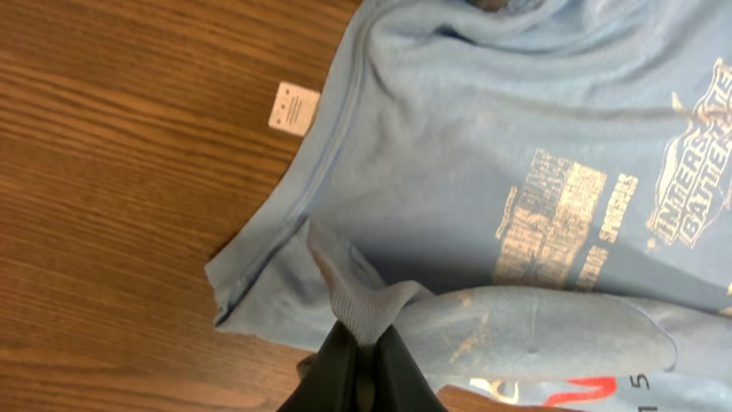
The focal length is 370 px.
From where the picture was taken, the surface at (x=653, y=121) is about two hundred twenty-eight millimetres away.
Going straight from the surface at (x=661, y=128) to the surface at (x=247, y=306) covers two hundred seventy-five millimetres.
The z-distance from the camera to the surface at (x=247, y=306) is two hundred fifteen millimetres.
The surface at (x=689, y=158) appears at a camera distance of two hundred thirty-three millimetres.
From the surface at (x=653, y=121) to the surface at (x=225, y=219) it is two hundred sixty-nine millimetres.
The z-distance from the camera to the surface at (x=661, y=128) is two hundred twenty-nine millimetres.
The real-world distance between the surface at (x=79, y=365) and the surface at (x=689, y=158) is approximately four hundred four millimetres.
